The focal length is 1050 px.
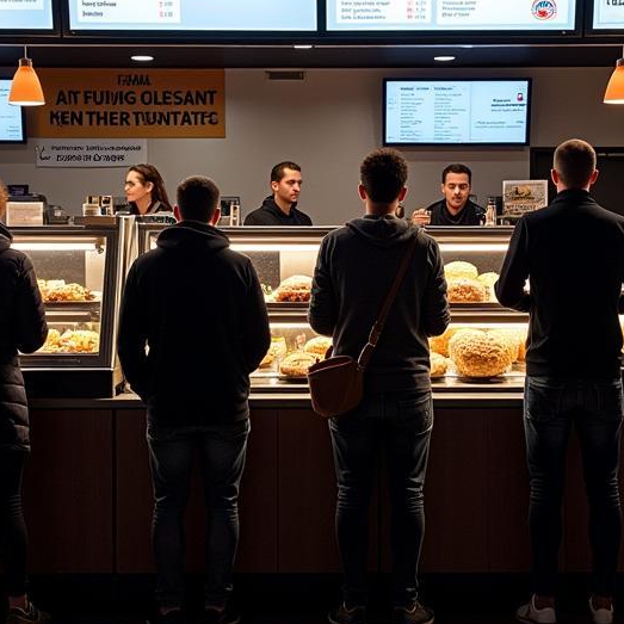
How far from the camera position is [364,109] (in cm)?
1026

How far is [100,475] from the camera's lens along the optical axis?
449 cm

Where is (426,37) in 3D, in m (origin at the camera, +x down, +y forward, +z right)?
(-1.22, 4.60, 0.51)

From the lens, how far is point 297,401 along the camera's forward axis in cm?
446

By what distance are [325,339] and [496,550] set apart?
1.21 metres

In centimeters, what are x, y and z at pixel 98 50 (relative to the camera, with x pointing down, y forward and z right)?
(-230, 912, -188)

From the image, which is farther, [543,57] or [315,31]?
[543,57]

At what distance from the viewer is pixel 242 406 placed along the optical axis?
165 inches

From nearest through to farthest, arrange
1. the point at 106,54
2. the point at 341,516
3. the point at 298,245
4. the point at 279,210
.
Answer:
the point at 341,516, the point at 298,245, the point at 279,210, the point at 106,54

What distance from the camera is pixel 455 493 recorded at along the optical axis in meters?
4.49

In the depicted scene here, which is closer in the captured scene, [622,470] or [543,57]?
[622,470]

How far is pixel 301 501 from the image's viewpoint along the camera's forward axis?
4.50 metres

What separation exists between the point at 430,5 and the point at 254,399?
1.88m

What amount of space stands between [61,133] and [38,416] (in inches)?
245

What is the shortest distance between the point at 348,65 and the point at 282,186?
3.38 metres

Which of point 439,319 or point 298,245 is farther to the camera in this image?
point 298,245

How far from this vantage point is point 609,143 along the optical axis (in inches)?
410

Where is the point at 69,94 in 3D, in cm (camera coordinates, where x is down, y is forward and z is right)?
(-211, 1009, -235)

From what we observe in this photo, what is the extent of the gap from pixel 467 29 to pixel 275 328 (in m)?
1.62

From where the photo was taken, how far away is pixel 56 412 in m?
4.47

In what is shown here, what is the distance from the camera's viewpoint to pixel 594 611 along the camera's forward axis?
4.25 metres

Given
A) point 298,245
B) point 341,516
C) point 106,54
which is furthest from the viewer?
point 106,54

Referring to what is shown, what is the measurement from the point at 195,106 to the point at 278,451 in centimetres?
641
